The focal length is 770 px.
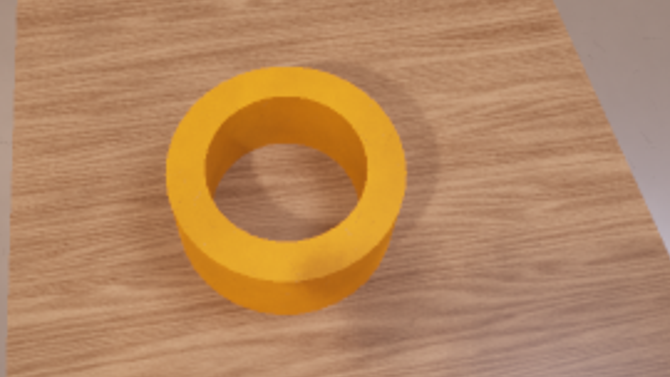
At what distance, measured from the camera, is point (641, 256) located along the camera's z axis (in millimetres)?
401

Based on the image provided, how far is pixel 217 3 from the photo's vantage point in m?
0.456

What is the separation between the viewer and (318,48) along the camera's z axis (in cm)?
44.5

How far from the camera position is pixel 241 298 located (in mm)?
366
